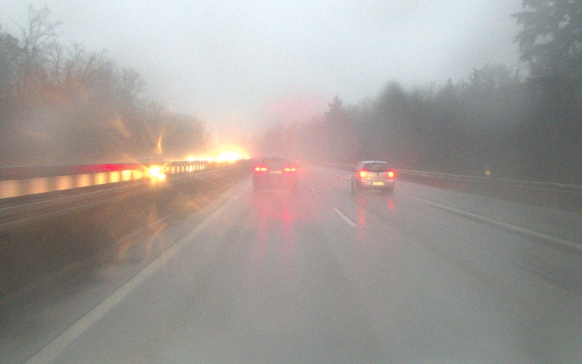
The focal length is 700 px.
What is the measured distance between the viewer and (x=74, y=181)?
13.8 m

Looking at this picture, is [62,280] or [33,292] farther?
[62,280]

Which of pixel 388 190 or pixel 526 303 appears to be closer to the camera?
pixel 526 303

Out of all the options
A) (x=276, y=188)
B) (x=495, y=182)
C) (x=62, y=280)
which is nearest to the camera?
(x=62, y=280)

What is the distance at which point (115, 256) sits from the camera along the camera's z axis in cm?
1118

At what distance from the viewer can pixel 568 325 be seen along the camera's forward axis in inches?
262

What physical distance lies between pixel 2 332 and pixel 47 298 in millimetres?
1431

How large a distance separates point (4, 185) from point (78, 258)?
1.49m

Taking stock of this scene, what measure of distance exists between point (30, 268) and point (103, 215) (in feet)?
13.9

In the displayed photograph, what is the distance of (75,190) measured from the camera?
45.5 ft

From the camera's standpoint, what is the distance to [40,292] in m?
7.85

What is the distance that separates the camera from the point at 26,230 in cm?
1126

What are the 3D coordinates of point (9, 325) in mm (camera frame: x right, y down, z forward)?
(-2699, 1303, 6811)

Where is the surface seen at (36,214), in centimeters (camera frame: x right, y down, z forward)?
(-376, 46, 1045)

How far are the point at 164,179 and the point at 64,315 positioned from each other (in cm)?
1750

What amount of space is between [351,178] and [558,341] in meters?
23.7

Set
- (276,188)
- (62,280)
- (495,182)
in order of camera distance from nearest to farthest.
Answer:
(62,280) → (276,188) → (495,182)

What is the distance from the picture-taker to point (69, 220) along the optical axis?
37.8ft

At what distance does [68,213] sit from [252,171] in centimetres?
1607

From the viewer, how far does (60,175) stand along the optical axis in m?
12.6

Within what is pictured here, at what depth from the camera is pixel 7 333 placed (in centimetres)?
631

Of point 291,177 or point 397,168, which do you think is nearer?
point 291,177

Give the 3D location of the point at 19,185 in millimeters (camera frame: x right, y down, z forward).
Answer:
(-4222, 52, 10990)
